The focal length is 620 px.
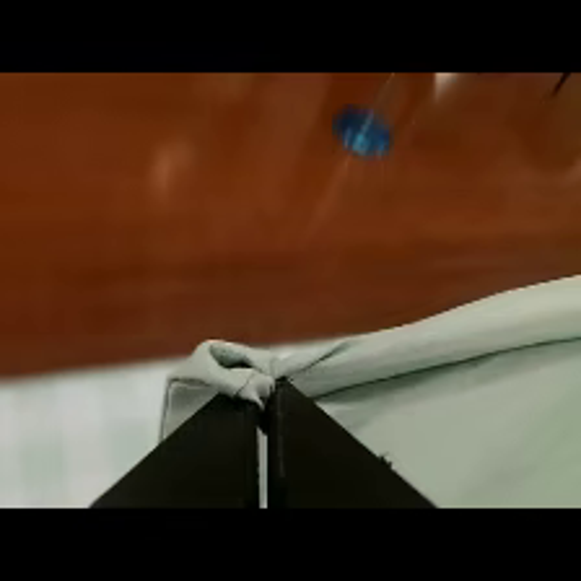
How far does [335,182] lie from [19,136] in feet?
1.52

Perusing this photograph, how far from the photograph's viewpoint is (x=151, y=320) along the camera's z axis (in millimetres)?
714

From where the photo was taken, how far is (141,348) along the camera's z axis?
686 mm

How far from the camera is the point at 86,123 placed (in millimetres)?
890

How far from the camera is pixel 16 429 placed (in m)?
0.59

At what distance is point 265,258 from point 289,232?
0.07 meters

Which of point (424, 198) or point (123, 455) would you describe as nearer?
point (123, 455)

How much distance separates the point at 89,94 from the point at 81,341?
1.457ft

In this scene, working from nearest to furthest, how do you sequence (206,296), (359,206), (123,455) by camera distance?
(123,455) → (206,296) → (359,206)

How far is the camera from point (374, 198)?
98.6cm

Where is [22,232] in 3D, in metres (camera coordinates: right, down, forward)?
(-0.293, -0.081, 0.735)

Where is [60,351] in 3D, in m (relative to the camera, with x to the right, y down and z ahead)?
(-0.220, 0.053, 0.654)

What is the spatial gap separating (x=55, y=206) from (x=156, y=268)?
5.94 inches

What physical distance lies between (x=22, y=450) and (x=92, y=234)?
0.29m

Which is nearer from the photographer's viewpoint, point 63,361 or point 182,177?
point 63,361

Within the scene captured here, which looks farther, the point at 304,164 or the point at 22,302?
the point at 304,164

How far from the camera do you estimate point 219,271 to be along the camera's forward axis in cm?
79.1

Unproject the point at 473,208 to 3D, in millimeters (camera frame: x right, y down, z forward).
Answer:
(343, -155, 1053)

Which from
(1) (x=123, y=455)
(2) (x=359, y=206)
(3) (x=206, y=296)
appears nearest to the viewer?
(1) (x=123, y=455)

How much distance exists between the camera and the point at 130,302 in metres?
0.72

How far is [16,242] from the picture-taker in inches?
28.49

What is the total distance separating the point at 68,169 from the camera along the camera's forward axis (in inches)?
32.36

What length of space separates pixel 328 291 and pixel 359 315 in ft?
0.17
